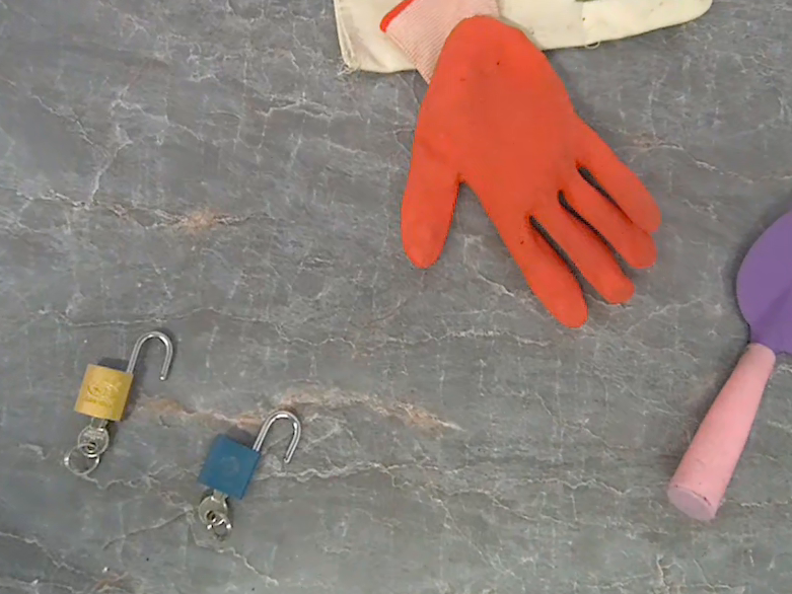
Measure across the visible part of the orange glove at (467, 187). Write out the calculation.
Physical size ≈ 12.2 cm
Edges: (402, 236), (572, 108)
Size in pixels = √((572 − 402)² + (236 − 108)²) = 213 px
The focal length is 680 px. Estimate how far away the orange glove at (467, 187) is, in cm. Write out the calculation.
Depth = focal length × physical size / size in pixels = 680 × 12.2 / 213 = 38.9 cm
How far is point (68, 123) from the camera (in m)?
0.40
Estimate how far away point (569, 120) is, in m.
0.40
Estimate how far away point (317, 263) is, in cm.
39.4
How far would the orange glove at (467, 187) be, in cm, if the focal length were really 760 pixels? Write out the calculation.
Depth = focal length × physical size / size in pixels = 760 × 12.2 / 213 = 43.5 cm
